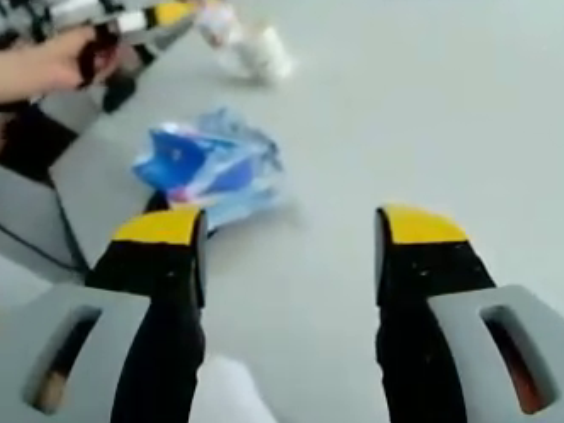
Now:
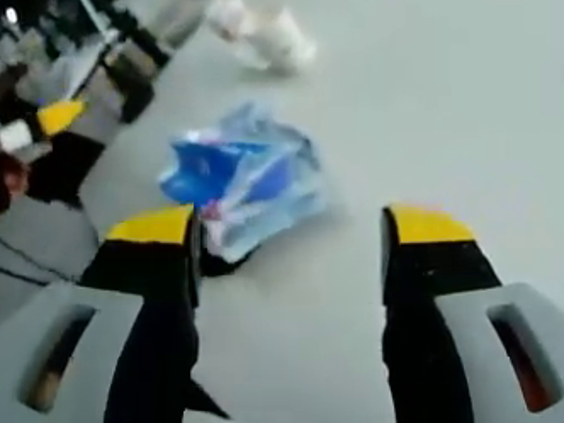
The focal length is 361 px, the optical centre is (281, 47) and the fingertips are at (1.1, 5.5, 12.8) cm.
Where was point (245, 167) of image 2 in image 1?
[214, 160]
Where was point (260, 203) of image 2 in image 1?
[222, 192]
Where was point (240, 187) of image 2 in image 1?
[207, 176]
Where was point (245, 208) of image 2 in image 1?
[208, 195]
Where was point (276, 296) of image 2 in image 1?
[227, 278]
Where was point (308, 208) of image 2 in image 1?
[264, 202]
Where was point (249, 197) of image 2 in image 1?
[213, 186]
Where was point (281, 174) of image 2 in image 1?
[245, 170]
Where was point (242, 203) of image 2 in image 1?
[206, 190]
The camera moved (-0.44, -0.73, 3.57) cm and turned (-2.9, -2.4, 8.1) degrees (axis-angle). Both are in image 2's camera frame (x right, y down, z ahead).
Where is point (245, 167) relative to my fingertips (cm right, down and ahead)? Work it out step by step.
In image 1: (214, 160)
Lens distortion: small
Corrected for the turn = (214, 160) rotated by (2.9, 2.4, -8.1) degrees = (245, 147)
Disparity in y = 147 − 167 = -20 px
Pixels from centre = 147 − 47 = 100 px
Depth = (focal length × move down − pixels from centre × move ahead) / disparity = (361 × (-0.73) − 100 × 3.57) / (-20) = (-263.53 − 357) / (-20) = -620.53 / (-20) = 31.0 cm
Right of the camera ≈ -3.2 cm
Down from the camera ≈ 10.8 cm
Offset = (right, down, depth) − fingertips = (-3.2, 10.8, 31.0) − (1.1, 5.5, 12.8) = (-4.3, 5.3, 18.2) cm
Is that point where the fingertips would close? no
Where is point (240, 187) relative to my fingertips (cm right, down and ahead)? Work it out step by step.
In image 1: (207, 176)
Lens distortion: small
Corrected for the turn = (207, 176) rotated by (2.9, 2.4, -8.1) degrees = (241, 163)
Disparity in y = 163 − 187 = -24 px
Pixels from centre = 163 − 47 = 116 px
Depth = (focal length × move down − pixels from centre × move ahead) / disparity = (361 × (-0.73) − 116 × 3.57) / (-24) = (-263.53 − 414.12) / (-24) = -677.65 / (-24) = 28.2 cm
Right of the camera ≈ -3.4 cm
Down from the camera ≈ 11.6 cm
Offset = (right, down, depth) − fingertips = (-3.4, 11.6, 28.2) − (1.1, 5.5, 12.8) = (-4.5, 6.1, 15.4) cm
Is that point where the fingertips would close? no
